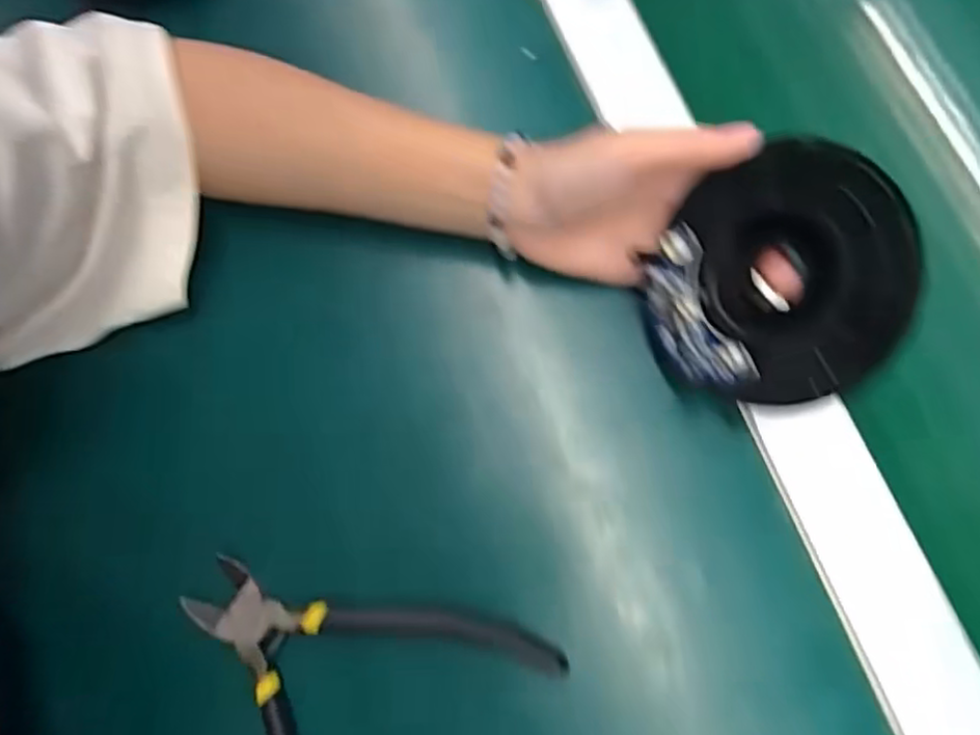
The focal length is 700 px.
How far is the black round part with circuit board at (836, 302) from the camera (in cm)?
27.9
